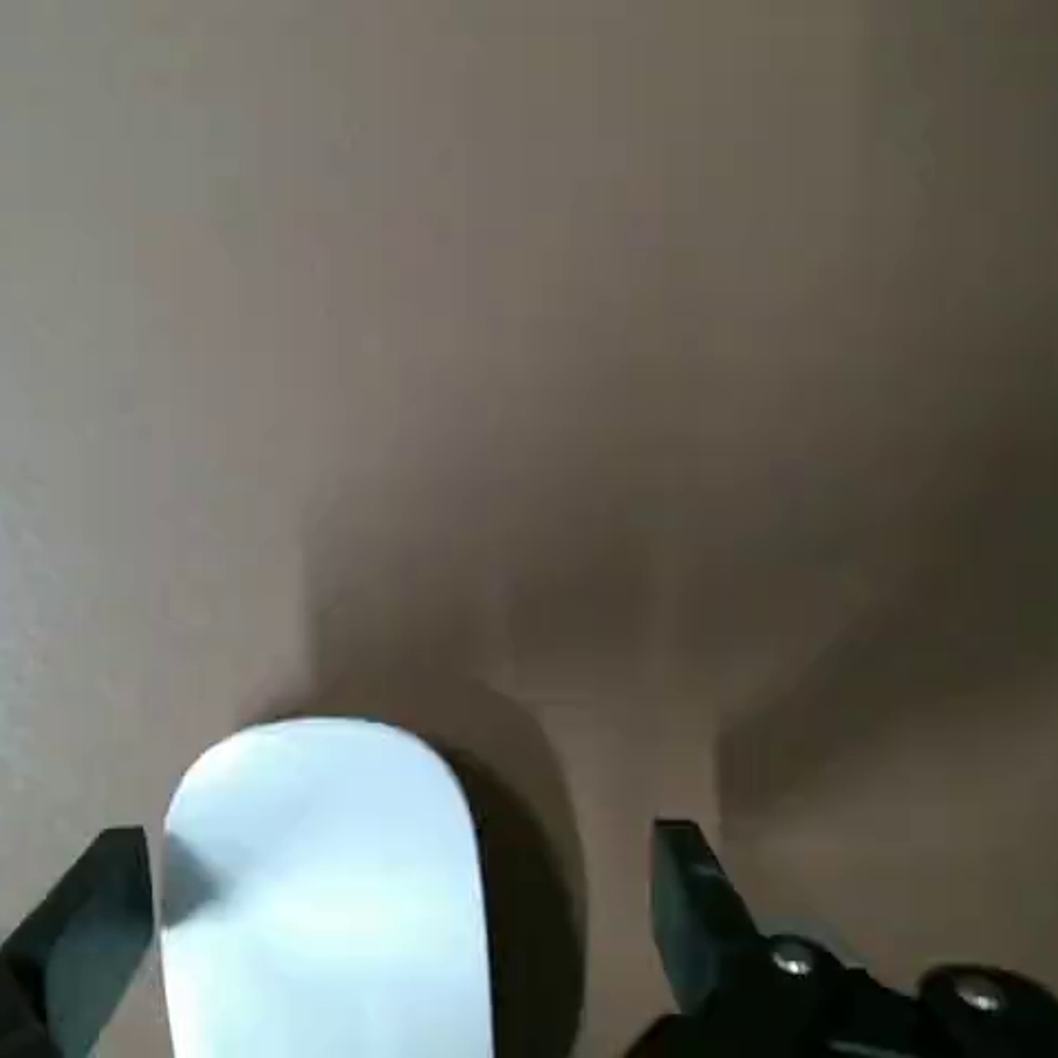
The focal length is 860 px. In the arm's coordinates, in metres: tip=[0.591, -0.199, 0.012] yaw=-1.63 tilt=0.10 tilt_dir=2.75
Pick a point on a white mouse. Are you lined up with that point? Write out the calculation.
White mouse: at (322, 882)
Going straight down, the gripper lands at: (407, 831)
Offset right in the picture ≈ -0.014 m
Offset up in the picture ≈ -0.003 m
Picture right, in the arm's axes = (cos(yaw), sin(yaw)) = (cos(-1.63), sin(-1.63)) = (-0.059, -0.998)
Picture up, in the arm's axes = (-sin(yaw), cos(yaw)) = (0.998, -0.059)
Move = offset right · picture right + offset up · picture up = -0.014 · (-0.059, -0.998) + (-0.003) · (0.998, -0.059) = (-0.002, 0.014) m
Target = tip + move = (0.591, -0.199) + (-0.002, 0.014) = (0.589, -0.185) m
Length of the move = √((-0.002)² + 0.014²) = 0.014 m
Lined up (within 0.02 m)? 0.014 < 0.02, so yes
